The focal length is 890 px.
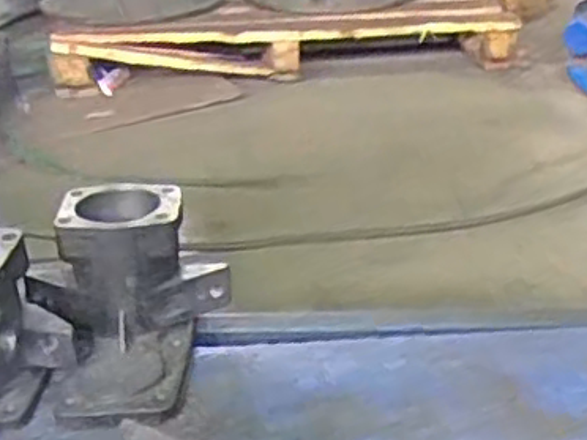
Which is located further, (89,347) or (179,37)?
(179,37)

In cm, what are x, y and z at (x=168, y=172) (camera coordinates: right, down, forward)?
(-20.4, -7.7, 145.9)

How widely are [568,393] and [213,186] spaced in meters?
0.786

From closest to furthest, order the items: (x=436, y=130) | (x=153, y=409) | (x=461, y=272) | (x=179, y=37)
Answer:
1. (x=153, y=409)
2. (x=461, y=272)
3. (x=436, y=130)
4. (x=179, y=37)

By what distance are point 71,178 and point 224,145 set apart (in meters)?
0.254

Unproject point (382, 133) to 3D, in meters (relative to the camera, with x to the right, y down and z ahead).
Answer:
(0.159, -0.155, 1.590)

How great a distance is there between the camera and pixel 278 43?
66.69 inches

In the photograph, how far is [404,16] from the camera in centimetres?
178.7

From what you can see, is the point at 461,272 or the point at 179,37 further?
the point at 179,37

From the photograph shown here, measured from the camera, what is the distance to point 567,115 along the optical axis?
5.110ft

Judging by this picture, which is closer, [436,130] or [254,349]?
[254,349]

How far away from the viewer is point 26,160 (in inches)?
57.33

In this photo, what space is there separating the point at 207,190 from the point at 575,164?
577 millimetres

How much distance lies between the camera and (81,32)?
1692 mm

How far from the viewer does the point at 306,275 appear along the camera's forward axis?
1.183m

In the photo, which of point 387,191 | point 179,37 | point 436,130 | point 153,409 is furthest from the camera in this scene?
point 179,37

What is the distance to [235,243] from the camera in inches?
47.93

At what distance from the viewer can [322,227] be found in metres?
1.260

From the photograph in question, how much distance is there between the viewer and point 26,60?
1.694 meters

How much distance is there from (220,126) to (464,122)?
440 millimetres

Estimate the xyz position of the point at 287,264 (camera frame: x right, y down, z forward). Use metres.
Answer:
(-0.007, 0.060, 1.203)

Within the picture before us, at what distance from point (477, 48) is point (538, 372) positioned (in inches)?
44.21

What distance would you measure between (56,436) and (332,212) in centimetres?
67.4
